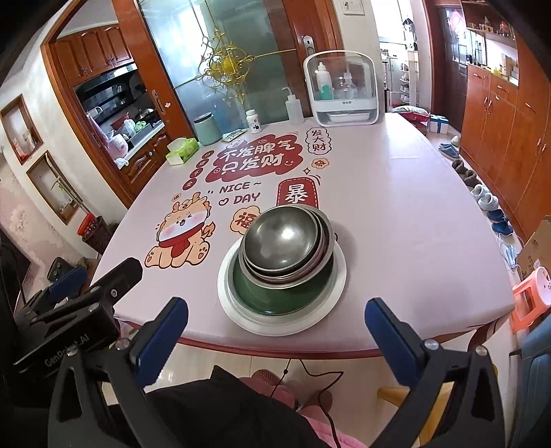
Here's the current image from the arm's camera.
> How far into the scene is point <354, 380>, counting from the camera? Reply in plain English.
It's roughly 0.766 m from the lens.
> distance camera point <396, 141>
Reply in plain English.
Estimated at 0.561 m.
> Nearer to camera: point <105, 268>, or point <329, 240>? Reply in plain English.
It looks like point <329, 240> is nearer.
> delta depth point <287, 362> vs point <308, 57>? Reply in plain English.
0.390 m.
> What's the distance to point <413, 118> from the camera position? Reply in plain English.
1.776 m.
